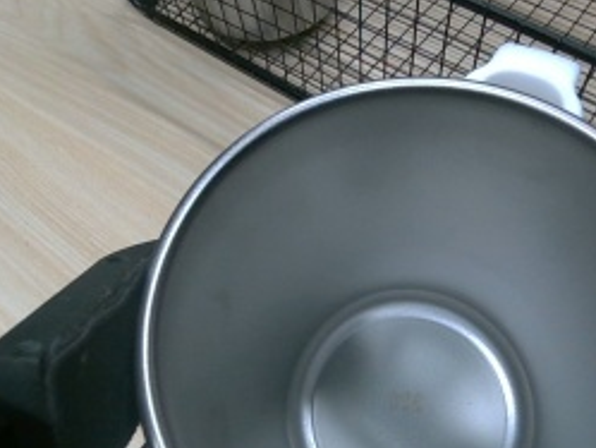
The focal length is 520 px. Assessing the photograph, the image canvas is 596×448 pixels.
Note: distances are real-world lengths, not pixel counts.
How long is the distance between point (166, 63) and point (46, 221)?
11.5 centimetres

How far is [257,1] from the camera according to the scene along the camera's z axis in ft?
0.905

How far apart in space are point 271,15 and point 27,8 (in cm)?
18.2

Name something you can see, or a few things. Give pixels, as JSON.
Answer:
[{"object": "empty steel mug", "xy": [424, 312]}, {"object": "white handle", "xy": [527, 65]}]

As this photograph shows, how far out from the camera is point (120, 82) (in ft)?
1.037

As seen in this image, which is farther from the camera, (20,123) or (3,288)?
(20,123)

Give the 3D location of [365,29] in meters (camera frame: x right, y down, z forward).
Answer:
(0.041, -0.117, 0.313)

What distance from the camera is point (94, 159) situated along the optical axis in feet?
0.944

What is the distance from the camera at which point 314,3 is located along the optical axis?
28.8 cm

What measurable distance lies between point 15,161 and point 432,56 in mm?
233

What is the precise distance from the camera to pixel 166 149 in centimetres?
28.5

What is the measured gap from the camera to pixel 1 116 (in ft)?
1.028

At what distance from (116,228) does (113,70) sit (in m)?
0.112

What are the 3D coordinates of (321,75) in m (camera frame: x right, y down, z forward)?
(0.014, -0.083, 0.294)

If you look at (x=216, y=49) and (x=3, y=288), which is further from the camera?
(x=216, y=49)

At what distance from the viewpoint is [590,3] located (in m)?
0.303

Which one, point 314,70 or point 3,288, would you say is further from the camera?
point 314,70

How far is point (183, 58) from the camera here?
321 millimetres
